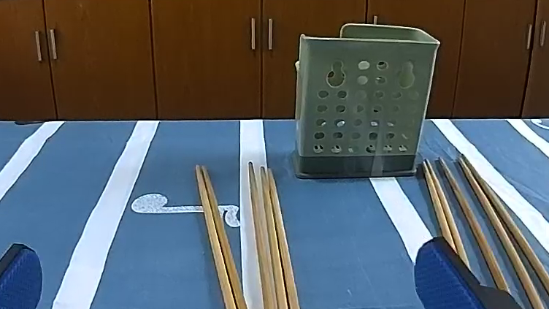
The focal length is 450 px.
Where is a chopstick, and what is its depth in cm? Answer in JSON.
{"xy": [523, 242], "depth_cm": 31.9}
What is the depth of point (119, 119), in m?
1.647
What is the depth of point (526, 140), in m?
0.521
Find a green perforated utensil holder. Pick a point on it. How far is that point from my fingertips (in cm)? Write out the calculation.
Where the fingertips would meet: pixel (227, 233), depth ≈ 13.1 cm
Green perforated utensil holder: pixel (366, 81), depth ≈ 41.2 cm
Ahead = object depth - fingertip depth = 41.2 - 13.1 = 28.1 cm
Right of the fingertips ≈ 13.0 cm
Down from the fingertips ≈ -6.7 cm
Total distance = √(ahead² + right² + down²) = √(28.1² + 13.0² + (-6.7)²) = 31.7 cm
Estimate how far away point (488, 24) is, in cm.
158.4
